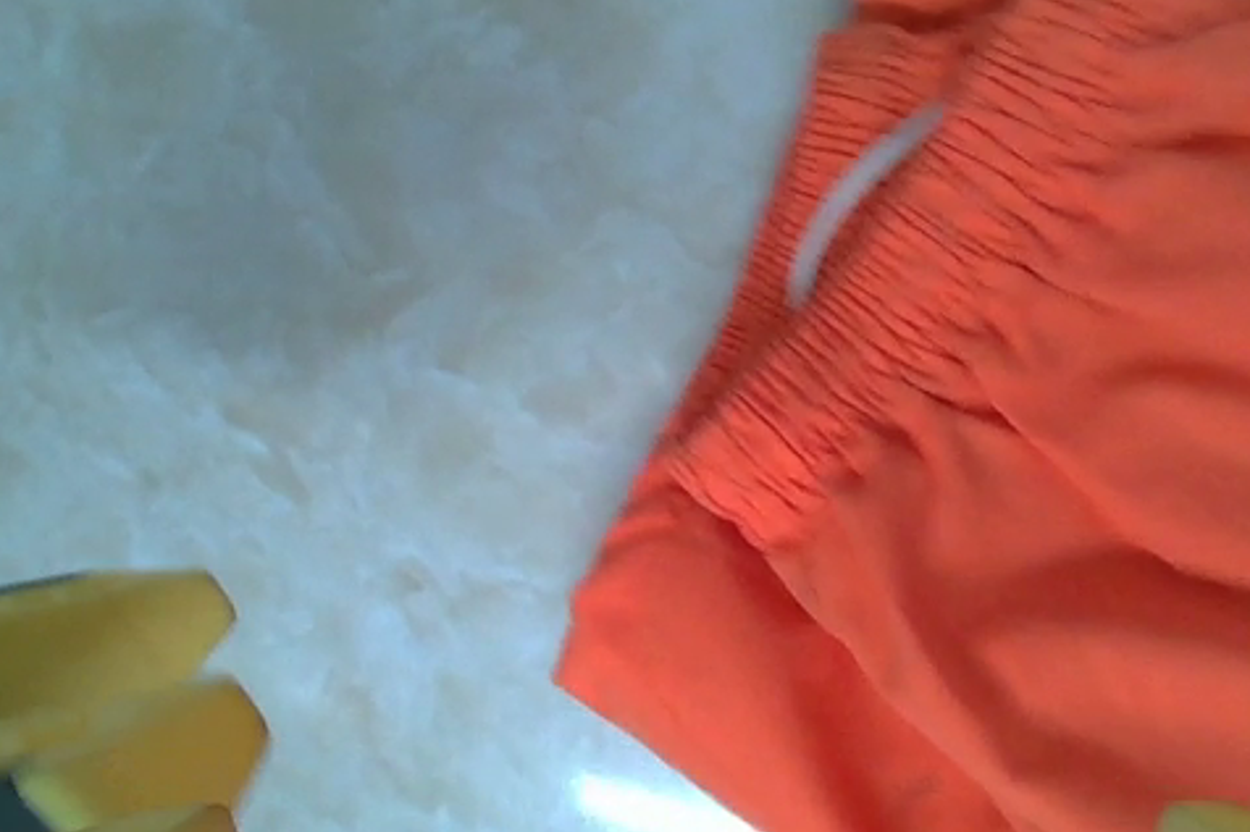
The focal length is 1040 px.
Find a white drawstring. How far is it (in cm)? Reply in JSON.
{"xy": [904, 140], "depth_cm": 26.6}
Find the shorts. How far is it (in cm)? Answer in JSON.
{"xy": [1106, 507], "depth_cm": 25.7}
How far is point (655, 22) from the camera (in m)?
0.319
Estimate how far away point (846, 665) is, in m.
0.293
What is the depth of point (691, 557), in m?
0.296
